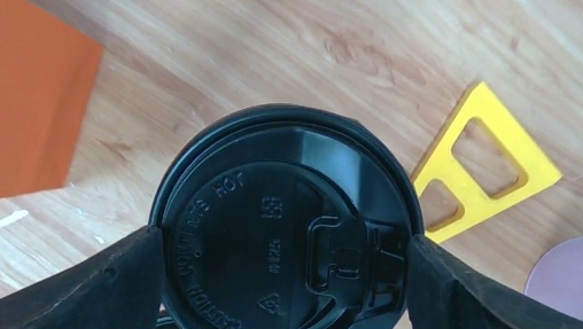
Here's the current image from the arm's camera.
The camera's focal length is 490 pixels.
Query: Distance of point (226, 200) from the lens in cm?
Result: 14.8 centimetres
Query: Tell me how far into the scene point (166, 240) sits, measured from the camera. Report lengths in cm.
Result: 14.7 centimetres
Query: Next, the distance between point (239, 258) and point (429, 324). Report lengths in cm.
Result: 5.9 centimetres
